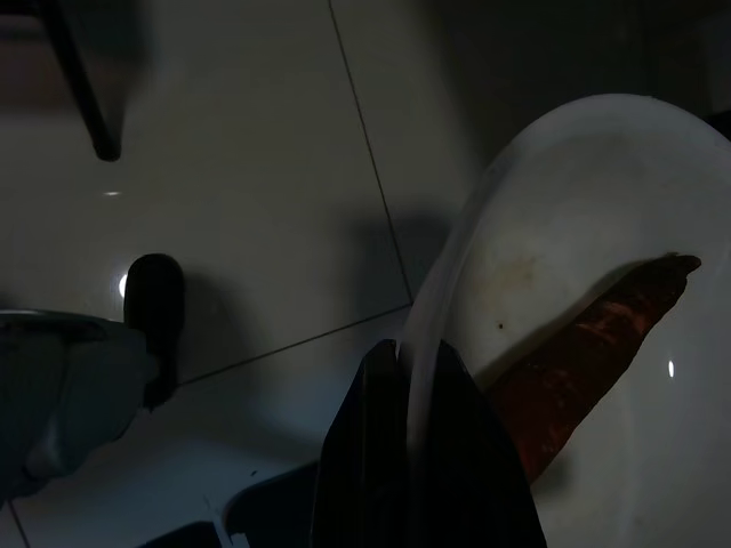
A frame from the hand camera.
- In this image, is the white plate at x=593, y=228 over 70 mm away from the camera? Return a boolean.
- true
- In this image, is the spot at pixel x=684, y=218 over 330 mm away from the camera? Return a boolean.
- false
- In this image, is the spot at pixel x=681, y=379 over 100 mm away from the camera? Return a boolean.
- true
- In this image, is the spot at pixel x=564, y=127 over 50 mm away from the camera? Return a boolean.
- true
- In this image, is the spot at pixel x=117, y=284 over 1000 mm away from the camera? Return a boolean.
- false
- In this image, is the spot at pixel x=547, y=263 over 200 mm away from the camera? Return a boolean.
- false
